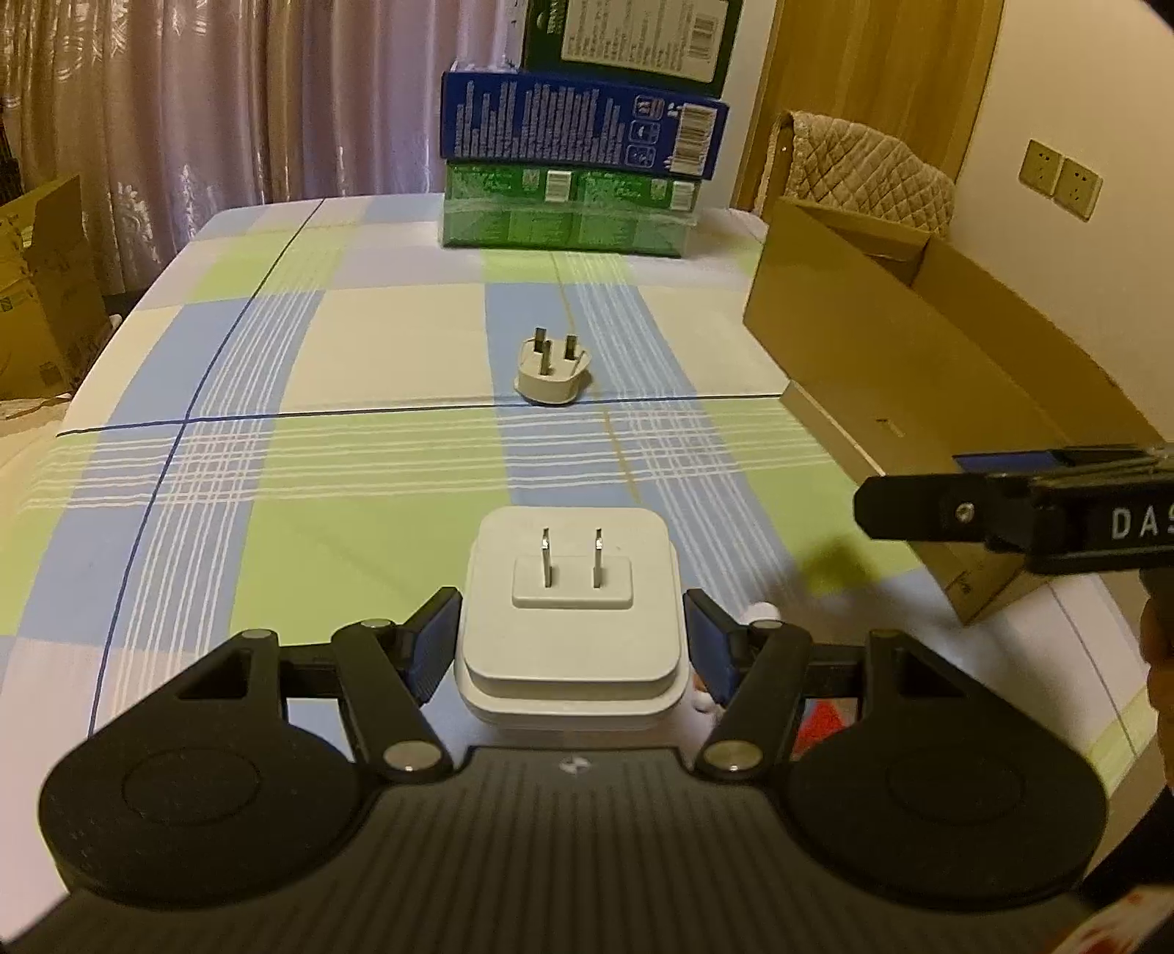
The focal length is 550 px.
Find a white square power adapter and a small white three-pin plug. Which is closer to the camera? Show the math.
White square power adapter: at (572, 617), depth ≈ 12.9 cm
Small white three-pin plug: at (552, 365), depth ≈ 35.9 cm
Compare the depths: 12.9 < 35.9
Answer: white square power adapter
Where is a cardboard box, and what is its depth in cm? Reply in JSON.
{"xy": [666, 44], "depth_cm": 39.9}
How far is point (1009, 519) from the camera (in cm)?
9.7
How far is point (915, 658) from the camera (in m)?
0.078
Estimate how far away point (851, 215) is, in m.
0.414
